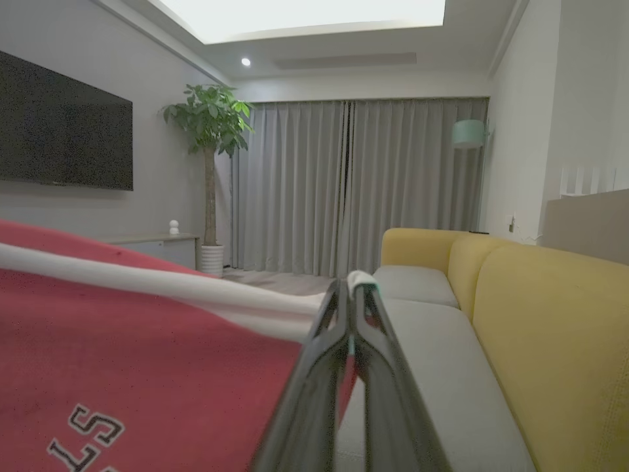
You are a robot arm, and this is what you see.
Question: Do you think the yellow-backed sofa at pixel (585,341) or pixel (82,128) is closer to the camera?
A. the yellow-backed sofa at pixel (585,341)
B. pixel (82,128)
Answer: A.

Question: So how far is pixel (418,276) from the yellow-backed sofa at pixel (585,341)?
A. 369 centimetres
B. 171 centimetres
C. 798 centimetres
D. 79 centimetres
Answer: B.

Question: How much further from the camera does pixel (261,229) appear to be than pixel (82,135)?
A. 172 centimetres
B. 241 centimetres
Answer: A.

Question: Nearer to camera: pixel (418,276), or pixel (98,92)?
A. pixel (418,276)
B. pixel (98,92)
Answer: A.

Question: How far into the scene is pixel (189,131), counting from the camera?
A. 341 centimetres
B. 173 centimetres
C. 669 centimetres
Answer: A.

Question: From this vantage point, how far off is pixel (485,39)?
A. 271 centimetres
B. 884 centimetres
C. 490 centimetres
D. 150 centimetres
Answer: A.

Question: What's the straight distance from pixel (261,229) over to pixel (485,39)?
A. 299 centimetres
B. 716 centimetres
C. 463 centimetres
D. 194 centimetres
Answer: A.

